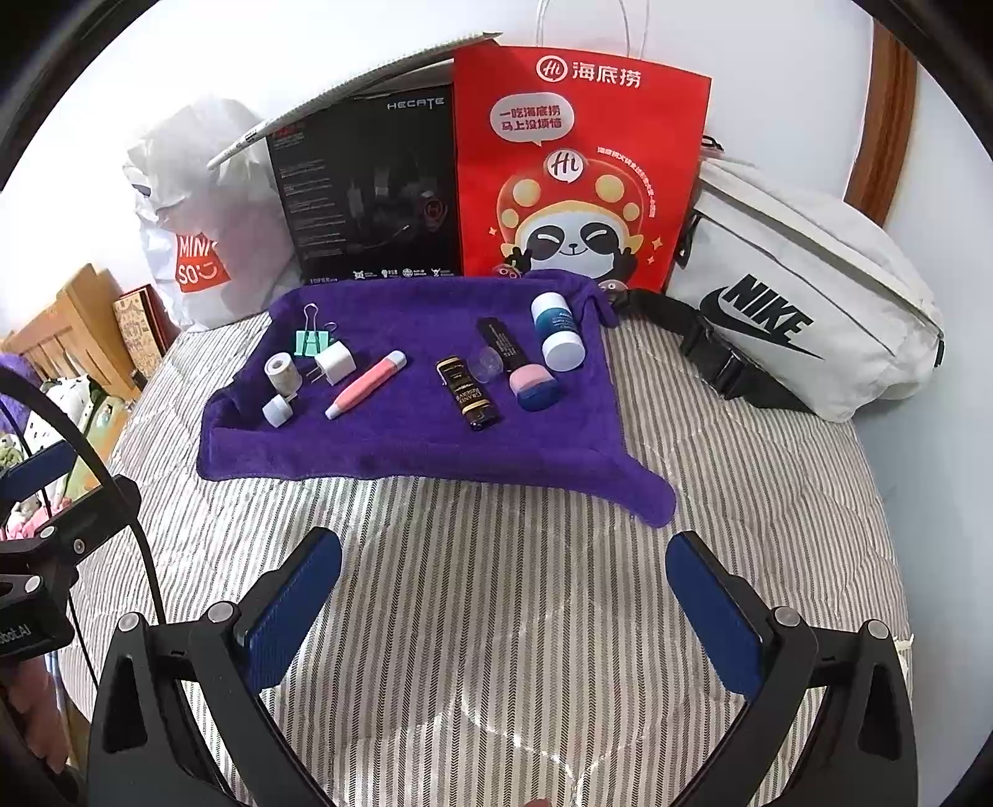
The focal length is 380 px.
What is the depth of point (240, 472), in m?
0.274
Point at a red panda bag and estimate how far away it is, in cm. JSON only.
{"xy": [578, 168], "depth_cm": 29.3}
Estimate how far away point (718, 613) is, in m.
0.074
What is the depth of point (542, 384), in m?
0.299
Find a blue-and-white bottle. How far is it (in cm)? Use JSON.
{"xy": [557, 331], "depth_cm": 31.9}
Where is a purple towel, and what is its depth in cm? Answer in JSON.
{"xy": [385, 454], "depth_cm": 25.1}
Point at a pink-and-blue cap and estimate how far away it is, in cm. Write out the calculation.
Pixel: (534, 387)
Edge pixels: (524, 367), (546, 408)
Size in pixels = sqrt((546 - 524)^2 + (408 - 367)^2) = 47 px
True size ≈ 3.8 cm
Depth = focal length * true size / size in pixels = 380 * 3.8 / 47 = 30.7 cm
